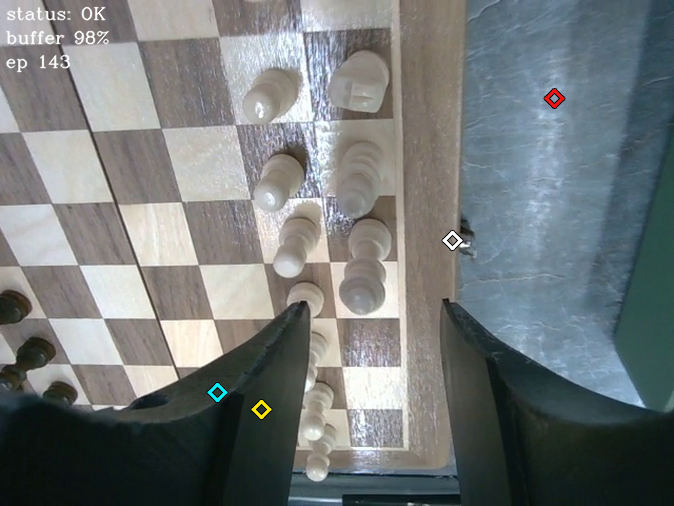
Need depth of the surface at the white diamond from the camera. Approximately 7.4 inches
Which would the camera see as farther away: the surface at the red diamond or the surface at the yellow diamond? The surface at the red diamond
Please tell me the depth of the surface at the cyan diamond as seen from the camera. Approximately 3.1 inches
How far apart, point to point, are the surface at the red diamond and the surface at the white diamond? Approximately 2.8 inches
